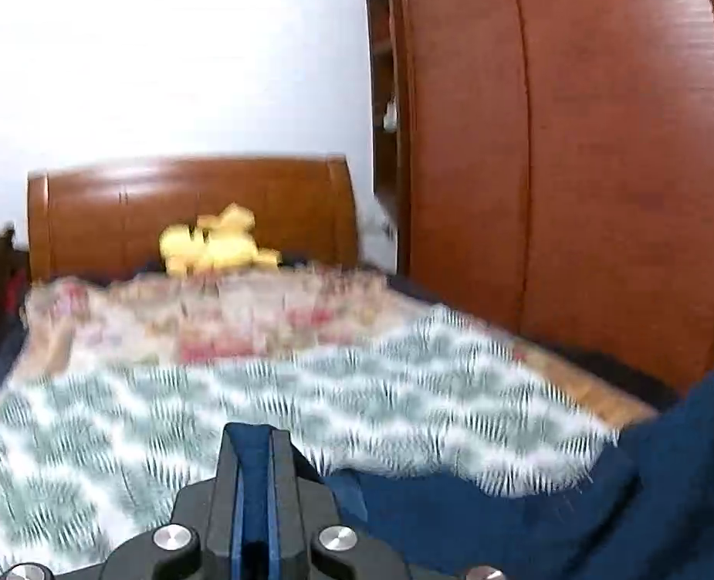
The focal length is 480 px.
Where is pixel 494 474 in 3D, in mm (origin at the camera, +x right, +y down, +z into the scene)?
(223, 276, 681)

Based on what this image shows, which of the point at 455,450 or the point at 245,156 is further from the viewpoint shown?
the point at 245,156

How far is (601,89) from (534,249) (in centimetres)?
49.2

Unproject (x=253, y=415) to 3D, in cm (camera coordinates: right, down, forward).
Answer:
(-18.5, 22.9, 83.3)

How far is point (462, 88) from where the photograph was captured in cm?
149.4

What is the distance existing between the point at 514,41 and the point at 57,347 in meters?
1.539

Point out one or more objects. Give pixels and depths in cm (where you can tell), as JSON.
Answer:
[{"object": "green leaf-print cover", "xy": [237, 395], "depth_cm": 90.6}, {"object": "dark blue suit jacket", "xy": [654, 551]}, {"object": "yellow plush toy", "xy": [218, 249], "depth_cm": 171.1}]

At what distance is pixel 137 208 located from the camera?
1721mm

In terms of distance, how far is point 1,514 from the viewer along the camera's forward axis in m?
0.465

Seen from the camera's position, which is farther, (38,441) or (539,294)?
(539,294)

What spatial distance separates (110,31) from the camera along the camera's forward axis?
5.252 ft

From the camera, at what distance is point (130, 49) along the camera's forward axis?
5.441 feet

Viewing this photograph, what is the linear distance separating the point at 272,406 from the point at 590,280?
82.8cm

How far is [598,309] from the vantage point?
3.560ft

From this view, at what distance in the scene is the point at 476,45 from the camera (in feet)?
4.517

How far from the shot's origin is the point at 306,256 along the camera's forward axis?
6.282ft

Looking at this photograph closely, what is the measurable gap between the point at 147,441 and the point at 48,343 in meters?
0.624

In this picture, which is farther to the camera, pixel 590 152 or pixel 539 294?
pixel 539 294
